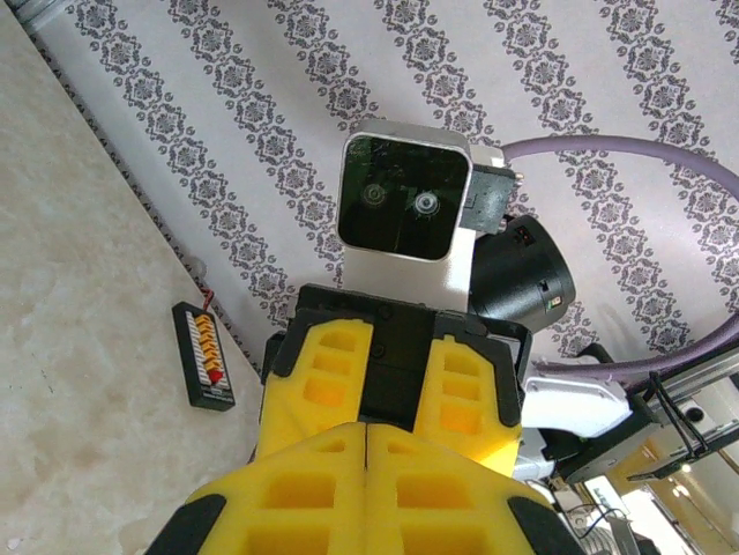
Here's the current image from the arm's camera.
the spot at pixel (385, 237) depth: 0.171 metres.
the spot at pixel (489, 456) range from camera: 0.110 metres.
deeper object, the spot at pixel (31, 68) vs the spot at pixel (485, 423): The spot at pixel (31, 68).
